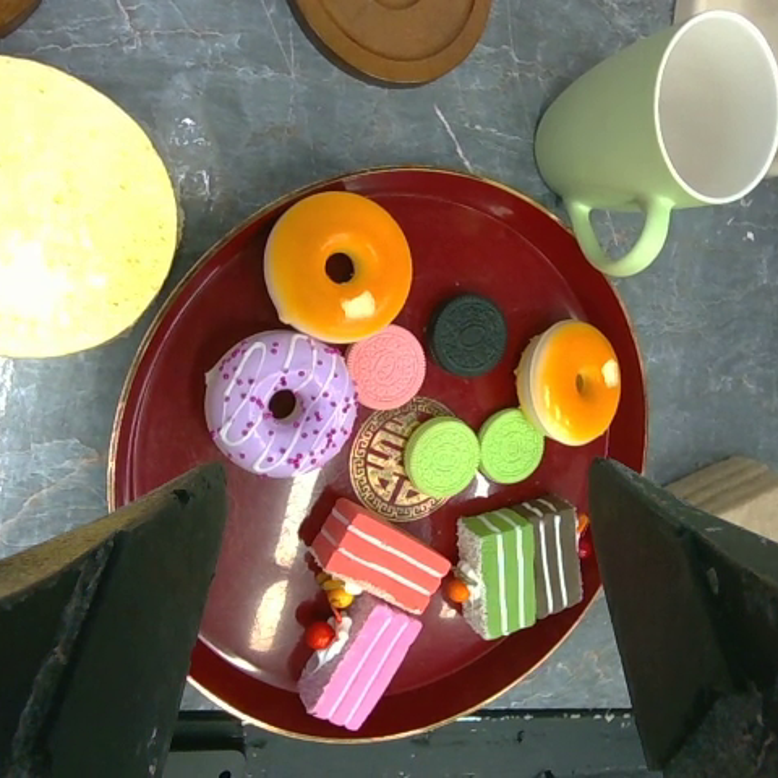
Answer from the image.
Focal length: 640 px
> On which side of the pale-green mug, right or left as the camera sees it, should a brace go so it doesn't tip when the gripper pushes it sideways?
right
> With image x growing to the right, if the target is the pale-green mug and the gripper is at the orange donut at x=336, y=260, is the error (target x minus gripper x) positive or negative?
positive
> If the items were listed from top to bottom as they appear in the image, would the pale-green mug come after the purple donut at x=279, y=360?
no
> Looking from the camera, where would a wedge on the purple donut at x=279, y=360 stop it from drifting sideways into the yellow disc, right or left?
left
